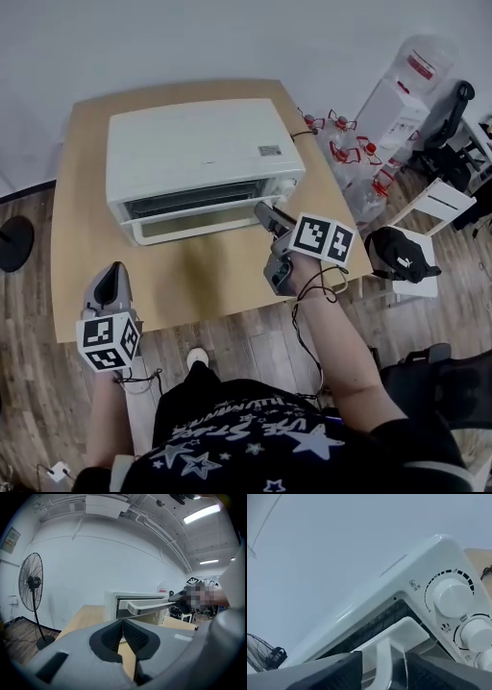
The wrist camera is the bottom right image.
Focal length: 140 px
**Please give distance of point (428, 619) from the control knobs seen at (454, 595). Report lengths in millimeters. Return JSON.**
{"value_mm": 39}

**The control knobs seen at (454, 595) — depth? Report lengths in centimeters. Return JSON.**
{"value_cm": 11.8}

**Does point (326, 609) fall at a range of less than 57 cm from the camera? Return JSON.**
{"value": false}

